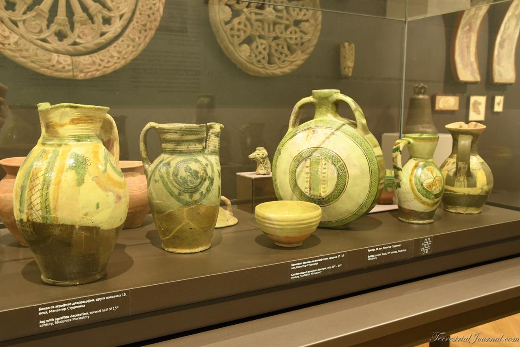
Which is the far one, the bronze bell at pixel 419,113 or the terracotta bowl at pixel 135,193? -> bronze bell
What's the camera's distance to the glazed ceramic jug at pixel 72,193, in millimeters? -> 1048
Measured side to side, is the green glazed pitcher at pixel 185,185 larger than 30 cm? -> nope
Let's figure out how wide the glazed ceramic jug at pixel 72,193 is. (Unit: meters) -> 0.182
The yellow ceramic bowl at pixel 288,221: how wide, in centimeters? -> 11.9
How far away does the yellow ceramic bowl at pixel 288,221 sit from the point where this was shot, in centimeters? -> 123.4
